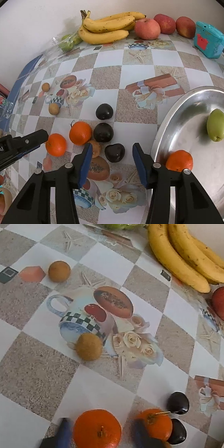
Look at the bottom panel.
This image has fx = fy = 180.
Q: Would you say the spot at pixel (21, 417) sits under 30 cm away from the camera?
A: Yes.
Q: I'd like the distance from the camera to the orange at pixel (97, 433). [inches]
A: 4.2 in.
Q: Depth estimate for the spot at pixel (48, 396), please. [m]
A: 0.144 m.
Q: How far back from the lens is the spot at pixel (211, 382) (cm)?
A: 23.9 cm.
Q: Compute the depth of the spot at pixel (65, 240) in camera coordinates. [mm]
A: 235 mm.
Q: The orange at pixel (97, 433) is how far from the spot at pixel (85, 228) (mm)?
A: 299 mm.
